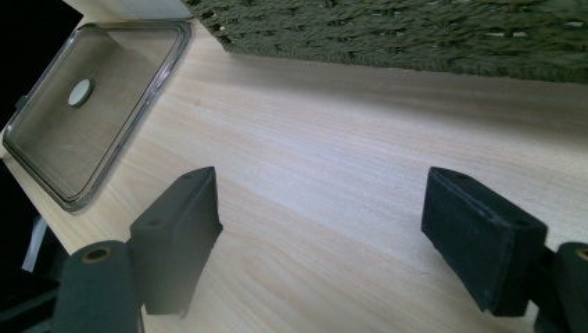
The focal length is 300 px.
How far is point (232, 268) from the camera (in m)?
0.159
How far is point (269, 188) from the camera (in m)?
0.168
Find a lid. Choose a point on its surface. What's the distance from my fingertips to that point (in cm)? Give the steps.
Where the fingertips would meet: at (317, 183), depth ~ 11.2 cm
Lid: at (72, 125), depth ~ 32.8 cm
Forward = object depth - fingertip depth = 32.8 - 11.2 = 21.6 cm
Right of the fingertips ~ -25.1 cm
Down from the fingertips ~ -5.0 cm
Total distance = sqrt(forward**2 + right**2 + down**2) = sqrt(21.6**2 + (-25.1)**2 + (-5.0)**2) = 33.5 cm
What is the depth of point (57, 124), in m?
0.350
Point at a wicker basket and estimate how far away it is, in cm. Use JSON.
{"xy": [515, 38], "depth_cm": 11.1}
